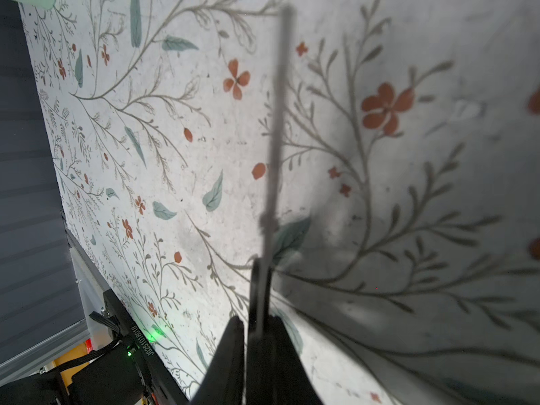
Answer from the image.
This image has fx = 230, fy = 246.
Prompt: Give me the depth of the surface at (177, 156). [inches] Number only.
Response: 5.1

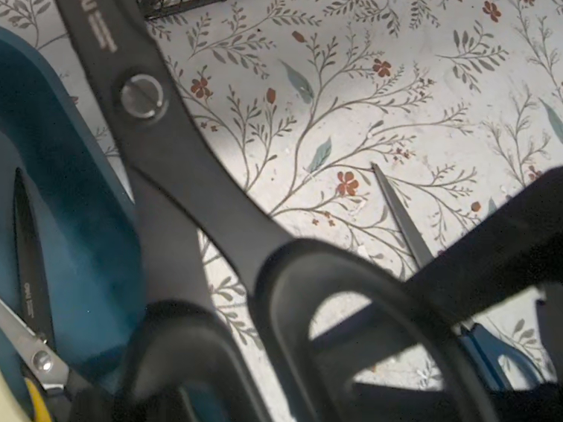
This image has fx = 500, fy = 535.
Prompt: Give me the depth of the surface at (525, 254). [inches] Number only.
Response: 4.6

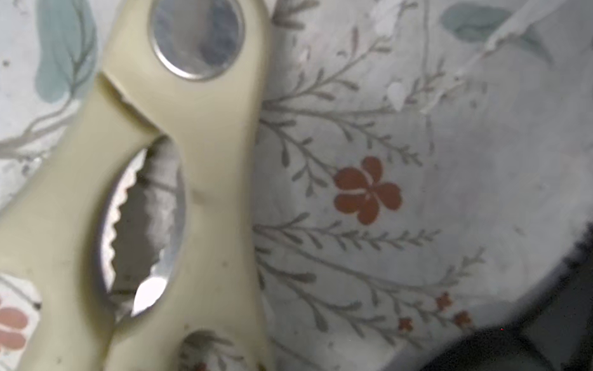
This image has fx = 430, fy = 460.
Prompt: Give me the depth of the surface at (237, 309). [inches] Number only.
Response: 3.4

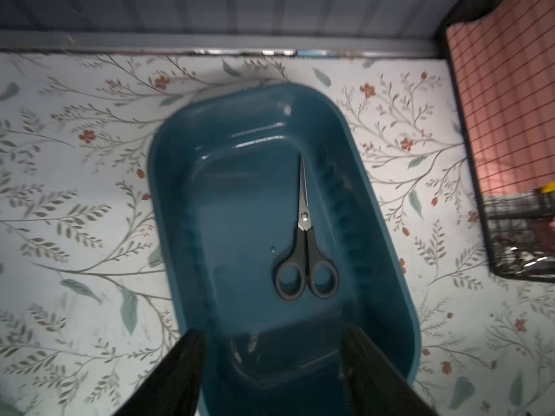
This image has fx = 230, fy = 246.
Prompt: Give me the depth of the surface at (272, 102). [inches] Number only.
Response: 8.3

